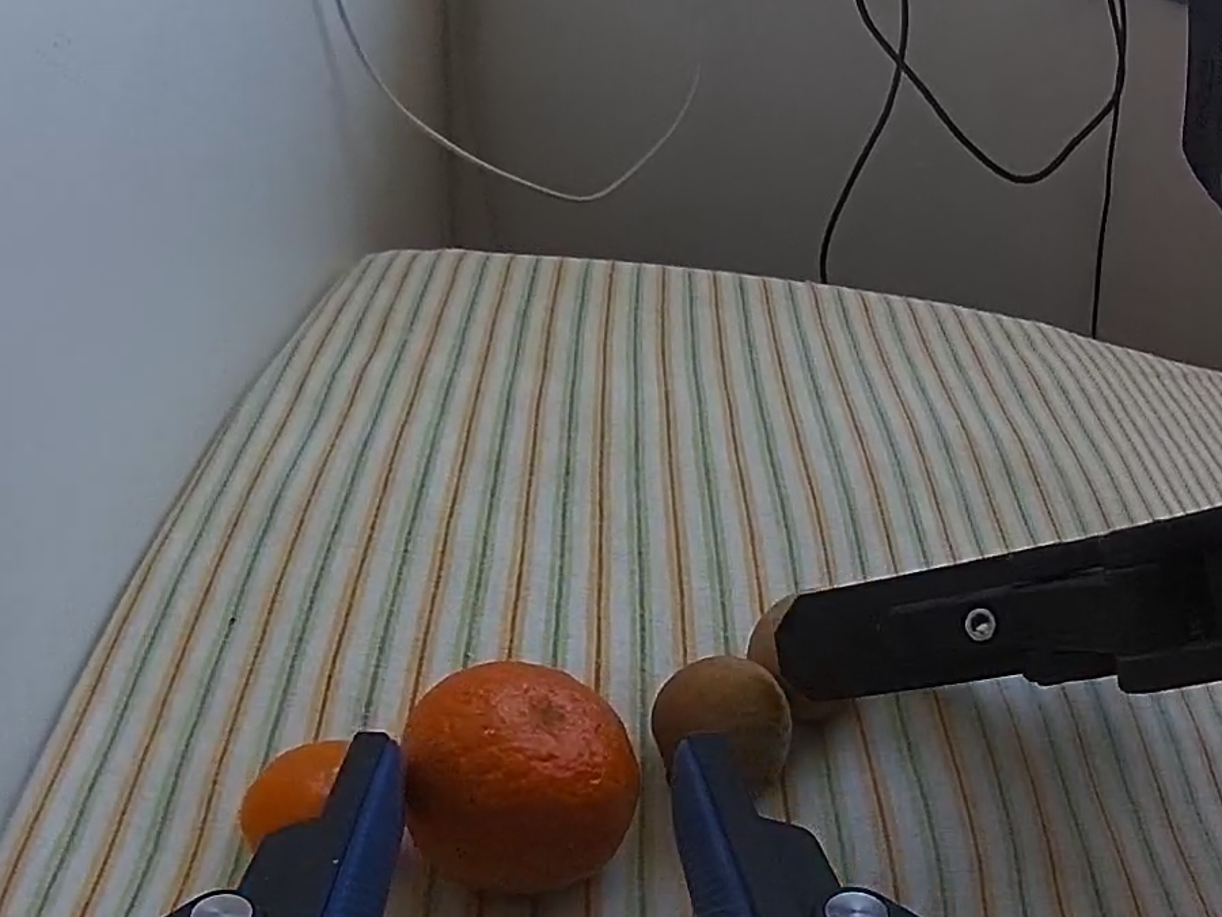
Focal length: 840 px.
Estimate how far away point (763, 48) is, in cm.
38.4
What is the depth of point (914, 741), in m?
0.154
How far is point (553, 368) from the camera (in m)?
0.244
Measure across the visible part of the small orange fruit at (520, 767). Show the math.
Actual span ≈ 3.6 cm
Endpoints: (515, 661), (528, 893)
Span in pixels = √((528 - 515)² + (893 - 661)²) = 232 px
